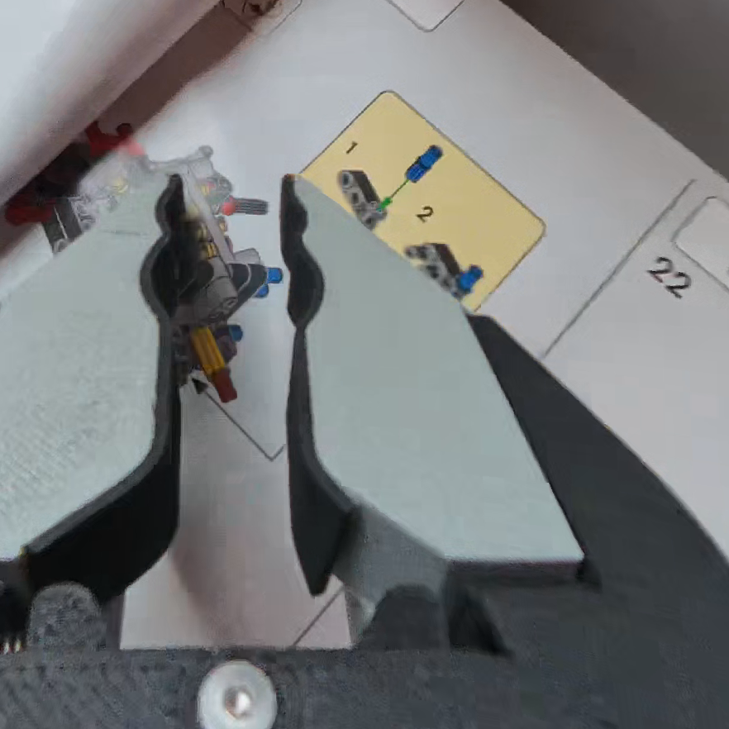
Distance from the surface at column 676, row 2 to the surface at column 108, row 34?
15.3 centimetres
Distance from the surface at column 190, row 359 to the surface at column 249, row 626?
5.7 centimetres
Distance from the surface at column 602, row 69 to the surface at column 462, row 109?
4.3 centimetres
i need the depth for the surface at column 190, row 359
14.8 centimetres
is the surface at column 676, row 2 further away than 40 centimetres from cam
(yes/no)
No
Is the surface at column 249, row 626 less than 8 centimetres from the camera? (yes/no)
No
